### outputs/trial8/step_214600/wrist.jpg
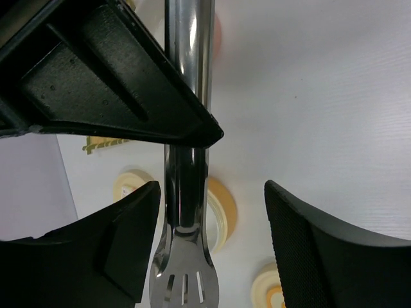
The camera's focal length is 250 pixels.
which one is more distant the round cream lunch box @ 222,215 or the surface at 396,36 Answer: the round cream lunch box @ 222,215
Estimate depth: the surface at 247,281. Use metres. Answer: 0.39 meters
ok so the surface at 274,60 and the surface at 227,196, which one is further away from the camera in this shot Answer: the surface at 227,196
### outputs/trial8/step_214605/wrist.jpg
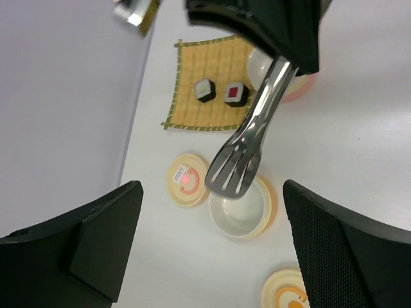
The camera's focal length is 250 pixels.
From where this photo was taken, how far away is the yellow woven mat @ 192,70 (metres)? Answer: 0.59 meters
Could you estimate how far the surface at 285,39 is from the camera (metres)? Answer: 0.20 meters
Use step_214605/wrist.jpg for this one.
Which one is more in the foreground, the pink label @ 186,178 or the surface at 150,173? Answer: the pink label @ 186,178
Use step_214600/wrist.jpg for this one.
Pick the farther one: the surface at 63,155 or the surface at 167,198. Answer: the surface at 63,155
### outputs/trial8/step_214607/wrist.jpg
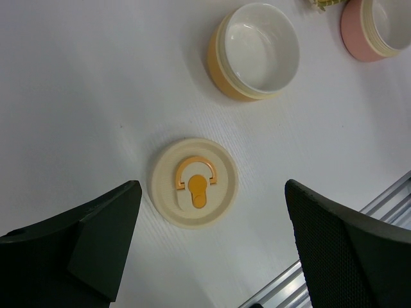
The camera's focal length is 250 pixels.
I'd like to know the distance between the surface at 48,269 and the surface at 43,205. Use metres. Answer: 0.24 meters
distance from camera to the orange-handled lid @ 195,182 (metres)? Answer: 0.31 meters
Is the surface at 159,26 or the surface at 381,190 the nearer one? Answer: the surface at 159,26
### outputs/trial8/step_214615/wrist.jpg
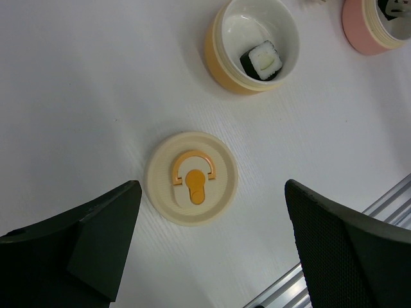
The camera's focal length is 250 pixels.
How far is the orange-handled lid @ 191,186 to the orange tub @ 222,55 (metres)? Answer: 0.16 meters
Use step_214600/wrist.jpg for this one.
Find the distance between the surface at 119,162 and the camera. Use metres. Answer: 0.49 meters
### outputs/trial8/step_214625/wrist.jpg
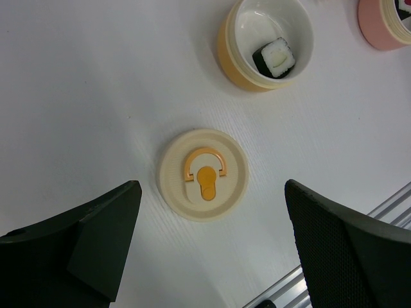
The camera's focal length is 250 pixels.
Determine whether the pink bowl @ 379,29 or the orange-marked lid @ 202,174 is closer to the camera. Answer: the orange-marked lid
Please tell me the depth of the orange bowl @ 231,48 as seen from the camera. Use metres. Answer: 0.28 meters
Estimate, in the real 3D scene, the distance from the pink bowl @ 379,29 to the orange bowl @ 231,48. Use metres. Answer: 0.26 meters
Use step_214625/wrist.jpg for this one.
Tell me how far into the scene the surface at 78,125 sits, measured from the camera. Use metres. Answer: 0.27 meters
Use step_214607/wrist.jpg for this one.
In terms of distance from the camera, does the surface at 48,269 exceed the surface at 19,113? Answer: no
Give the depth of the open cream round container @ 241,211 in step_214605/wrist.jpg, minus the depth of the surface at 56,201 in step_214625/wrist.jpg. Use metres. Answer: 0.21 meters
